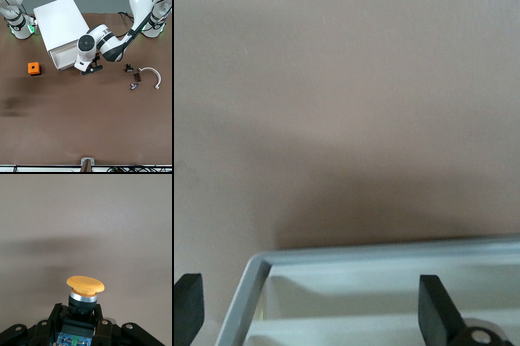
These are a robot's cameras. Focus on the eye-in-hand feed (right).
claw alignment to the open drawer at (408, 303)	7.6 cm right and 8.2 cm down
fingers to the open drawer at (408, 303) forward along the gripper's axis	15.4 cm
